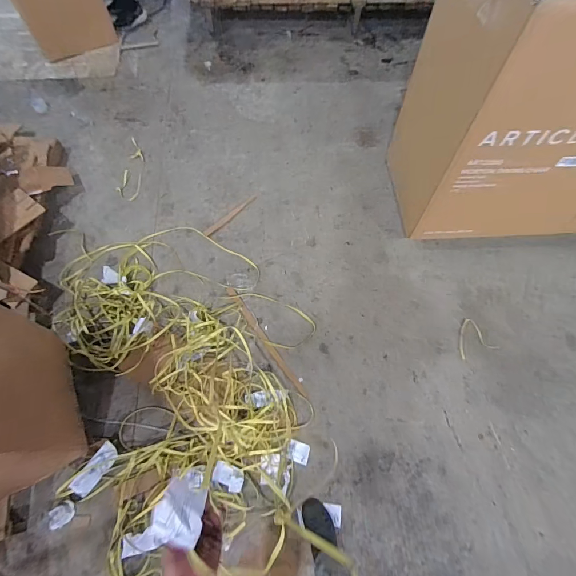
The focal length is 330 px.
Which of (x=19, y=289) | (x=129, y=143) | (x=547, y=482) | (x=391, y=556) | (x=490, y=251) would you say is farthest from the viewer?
(x=129, y=143)

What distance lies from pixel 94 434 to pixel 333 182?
1803 millimetres

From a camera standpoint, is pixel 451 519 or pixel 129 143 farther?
pixel 129 143

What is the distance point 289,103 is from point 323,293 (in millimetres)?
1535

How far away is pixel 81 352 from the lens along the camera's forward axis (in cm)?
144.9

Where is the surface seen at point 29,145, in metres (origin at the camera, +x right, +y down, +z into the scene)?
(-1.524, -0.840, 1.917)

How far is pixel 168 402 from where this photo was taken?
4.645 feet

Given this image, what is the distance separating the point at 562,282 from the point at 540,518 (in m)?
1.150

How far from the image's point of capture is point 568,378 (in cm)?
154.1

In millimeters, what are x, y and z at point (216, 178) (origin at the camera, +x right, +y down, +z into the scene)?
(-440, -677, 2012)

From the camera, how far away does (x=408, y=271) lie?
1.758 meters

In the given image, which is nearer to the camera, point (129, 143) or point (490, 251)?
point (490, 251)

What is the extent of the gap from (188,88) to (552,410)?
9.575 feet

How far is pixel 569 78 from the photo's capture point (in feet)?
3.888

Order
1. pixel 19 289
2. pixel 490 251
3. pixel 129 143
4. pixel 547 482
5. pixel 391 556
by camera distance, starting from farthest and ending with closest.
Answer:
pixel 129 143 → pixel 490 251 → pixel 19 289 → pixel 547 482 → pixel 391 556

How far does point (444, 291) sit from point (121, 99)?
2454mm

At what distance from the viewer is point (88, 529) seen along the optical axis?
125.0cm

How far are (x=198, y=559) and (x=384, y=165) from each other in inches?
82.35

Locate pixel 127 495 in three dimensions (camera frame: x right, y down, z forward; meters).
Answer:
(-0.631, 0.818, 1.282)

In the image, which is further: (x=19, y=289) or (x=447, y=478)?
(x=19, y=289)

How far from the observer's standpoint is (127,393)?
4.813 feet

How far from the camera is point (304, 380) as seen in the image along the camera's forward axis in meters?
1.492

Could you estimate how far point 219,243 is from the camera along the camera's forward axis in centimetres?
180.0
